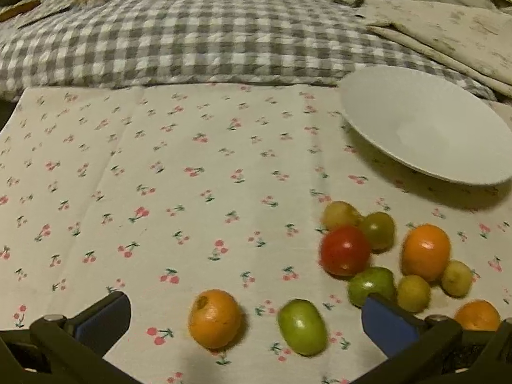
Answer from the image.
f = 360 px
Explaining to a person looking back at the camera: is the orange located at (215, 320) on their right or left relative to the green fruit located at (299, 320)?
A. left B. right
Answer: B
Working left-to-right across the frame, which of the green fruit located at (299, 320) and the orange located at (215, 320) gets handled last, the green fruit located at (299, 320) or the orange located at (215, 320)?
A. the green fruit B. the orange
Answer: A
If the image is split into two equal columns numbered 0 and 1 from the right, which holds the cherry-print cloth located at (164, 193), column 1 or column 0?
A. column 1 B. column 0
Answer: A
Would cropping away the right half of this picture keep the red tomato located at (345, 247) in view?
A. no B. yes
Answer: A
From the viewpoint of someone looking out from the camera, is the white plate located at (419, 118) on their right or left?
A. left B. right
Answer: B
